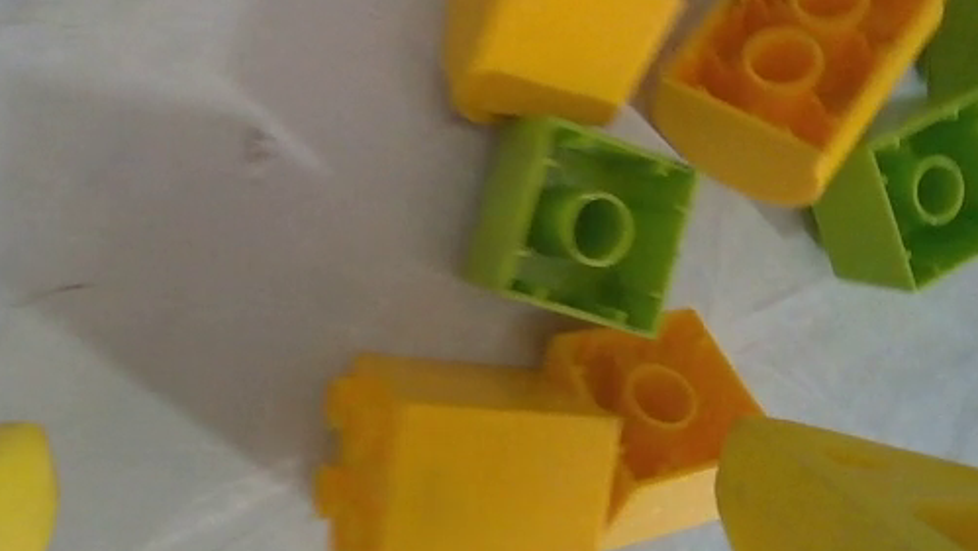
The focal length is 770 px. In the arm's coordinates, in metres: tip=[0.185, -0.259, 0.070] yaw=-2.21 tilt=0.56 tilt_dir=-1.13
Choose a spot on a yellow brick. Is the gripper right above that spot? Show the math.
Yellow brick: at (479, 483)
Spot straight below the gripper: (302, 369)
Offset right in the picture ≈ 0.022 m
Offset up in the picture ≈ -0.012 m
Picture right, in the arm's axes = (cos(yaw), sin(yaw)) = (cos(-2.21), sin(-2.21)) = (-0.597, -0.803)
Picture up, in the arm's axes = (-sin(yaw), cos(yaw)) = (0.803, -0.597)
Move = offset right × picture right + offset up × picture up = 0.022 × (-0.597, -0.803) + (-0.012) × (0.803, -0.597) = (-0.023, -0.011) m
New position = tip + move = (0.185, -0.259) + (-0.023, -0.011) = (0.162, -0.270) m
Length of the move = √((-0.023)² + (-0.011)²) = 0.025 m
Lined up (within 0.02 m)? 0.025 ≥ 0.02, so no
